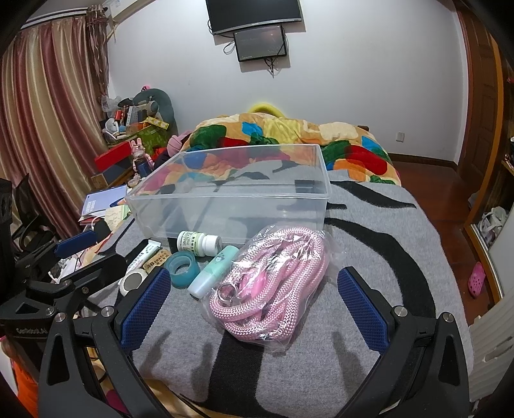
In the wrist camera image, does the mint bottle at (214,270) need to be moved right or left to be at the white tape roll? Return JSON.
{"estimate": "left"}

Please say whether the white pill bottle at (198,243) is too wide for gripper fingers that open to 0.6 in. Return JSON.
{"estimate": true}

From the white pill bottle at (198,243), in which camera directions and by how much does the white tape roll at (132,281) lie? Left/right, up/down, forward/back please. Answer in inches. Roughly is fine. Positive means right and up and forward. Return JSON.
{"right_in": -3, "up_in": -2, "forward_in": -1}

